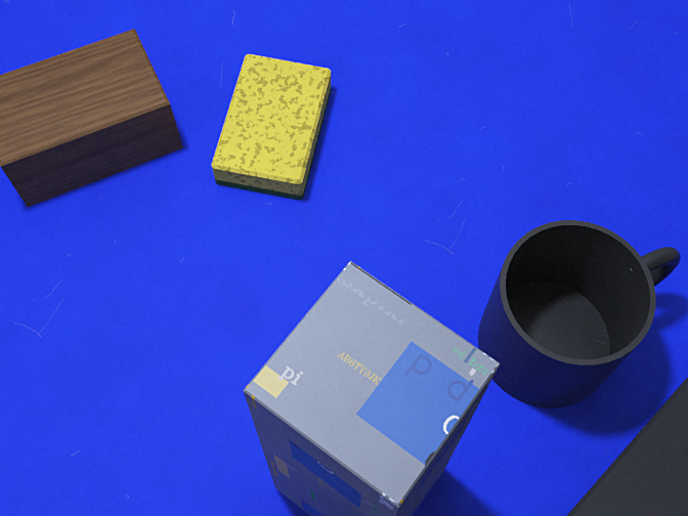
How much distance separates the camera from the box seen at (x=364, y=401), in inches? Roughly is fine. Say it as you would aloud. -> thirteen inches
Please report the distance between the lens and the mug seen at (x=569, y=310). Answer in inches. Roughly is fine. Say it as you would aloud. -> twenty-two inches
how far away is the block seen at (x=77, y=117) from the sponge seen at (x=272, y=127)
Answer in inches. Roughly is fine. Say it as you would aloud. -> five inches
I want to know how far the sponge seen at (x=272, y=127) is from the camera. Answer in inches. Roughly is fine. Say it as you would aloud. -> twenty-three inches
